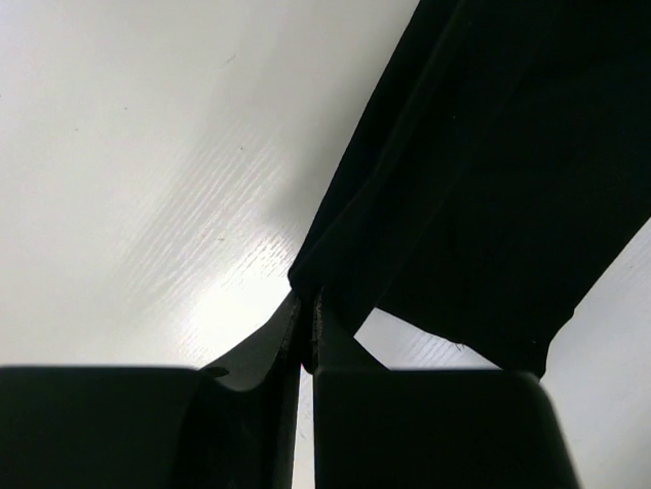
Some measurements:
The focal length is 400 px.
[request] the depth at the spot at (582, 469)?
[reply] 31.4 cm
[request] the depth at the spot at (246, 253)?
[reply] 28.7 cm
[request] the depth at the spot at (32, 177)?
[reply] 27.9 cm
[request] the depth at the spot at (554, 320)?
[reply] 28.7 cm
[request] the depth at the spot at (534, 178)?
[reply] 27.2 cm
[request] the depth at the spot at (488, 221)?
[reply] 27.7 cm
